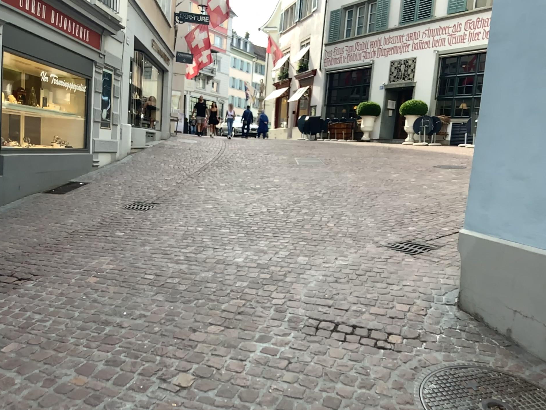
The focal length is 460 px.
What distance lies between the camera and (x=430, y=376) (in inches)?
93.8

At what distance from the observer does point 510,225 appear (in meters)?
2.86

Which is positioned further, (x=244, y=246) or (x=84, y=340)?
(x=244, y=246)

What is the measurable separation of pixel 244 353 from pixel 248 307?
1.93ft

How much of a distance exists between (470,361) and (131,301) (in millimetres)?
2216

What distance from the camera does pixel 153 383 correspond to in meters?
2.27

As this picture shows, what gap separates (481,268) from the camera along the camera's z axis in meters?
2.99

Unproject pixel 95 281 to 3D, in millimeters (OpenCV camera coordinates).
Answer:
(-1410, 606, 3637)

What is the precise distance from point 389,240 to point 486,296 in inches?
74.2

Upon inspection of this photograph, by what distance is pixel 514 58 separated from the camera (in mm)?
2836

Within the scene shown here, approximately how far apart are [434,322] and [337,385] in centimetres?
100

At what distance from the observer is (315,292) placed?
11.1 ft

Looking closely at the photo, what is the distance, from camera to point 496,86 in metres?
2.94

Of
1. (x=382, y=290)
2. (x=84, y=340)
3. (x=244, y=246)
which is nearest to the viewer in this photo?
(x=84, y=340)

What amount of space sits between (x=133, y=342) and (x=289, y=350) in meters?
0.91

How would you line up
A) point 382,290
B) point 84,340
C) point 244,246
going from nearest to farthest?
1. point 84,340
2. point 382,290
3. point 244,246

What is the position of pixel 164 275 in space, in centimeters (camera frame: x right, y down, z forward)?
(-89, 57, 376)

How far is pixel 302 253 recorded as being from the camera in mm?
4329

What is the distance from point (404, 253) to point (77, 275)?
2.92 m

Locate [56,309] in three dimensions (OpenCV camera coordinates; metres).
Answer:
(-1.47, 0.71, 3.11)

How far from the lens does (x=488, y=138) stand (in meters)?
3.00

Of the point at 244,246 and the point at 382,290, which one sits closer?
the point at 382,290
